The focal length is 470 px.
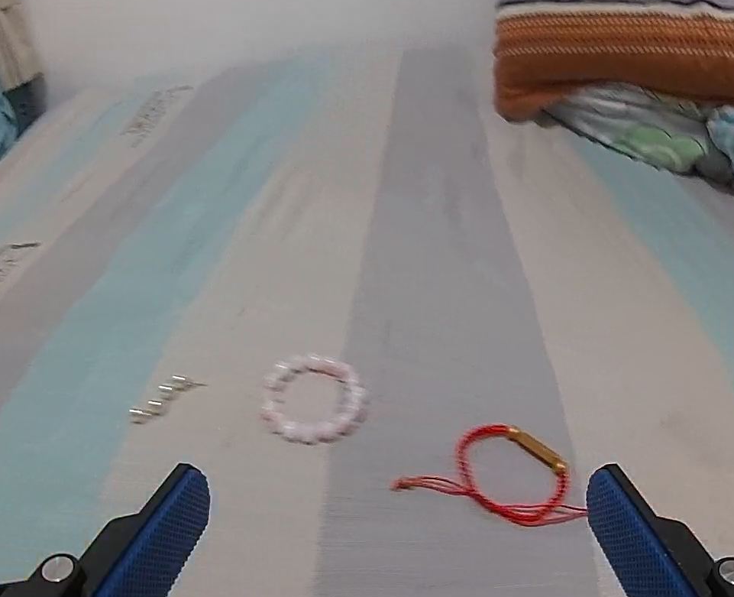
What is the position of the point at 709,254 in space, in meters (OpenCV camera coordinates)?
(0.369, -0.058, 0.414)

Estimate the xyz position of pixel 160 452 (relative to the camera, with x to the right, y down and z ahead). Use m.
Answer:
(-0.137, 0.096, 0.275)

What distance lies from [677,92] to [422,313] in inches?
21.21

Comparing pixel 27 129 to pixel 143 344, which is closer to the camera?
pixel 143 344

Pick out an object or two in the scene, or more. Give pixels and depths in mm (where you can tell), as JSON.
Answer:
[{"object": "gold tube", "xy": [509, 472], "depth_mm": 249}, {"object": "pink bead bracelet", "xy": [316, 399]}]

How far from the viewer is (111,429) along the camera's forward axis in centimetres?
29.1

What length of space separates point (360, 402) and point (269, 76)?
0.876 m

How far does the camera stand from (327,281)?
0.407m

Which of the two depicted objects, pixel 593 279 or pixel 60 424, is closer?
pixel 60 424

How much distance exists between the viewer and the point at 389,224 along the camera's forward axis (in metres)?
0.478

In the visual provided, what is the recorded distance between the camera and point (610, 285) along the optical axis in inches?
14.91

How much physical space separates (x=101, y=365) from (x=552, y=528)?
351 millimetres

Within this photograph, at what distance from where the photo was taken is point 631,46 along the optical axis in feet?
1.698

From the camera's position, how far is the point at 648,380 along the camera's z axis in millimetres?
290

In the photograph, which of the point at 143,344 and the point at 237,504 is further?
the point at 143,344

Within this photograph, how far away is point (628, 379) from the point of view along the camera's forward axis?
11.53 inches

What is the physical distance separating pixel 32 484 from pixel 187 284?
22.9 centimetres

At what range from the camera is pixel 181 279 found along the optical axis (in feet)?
1.407
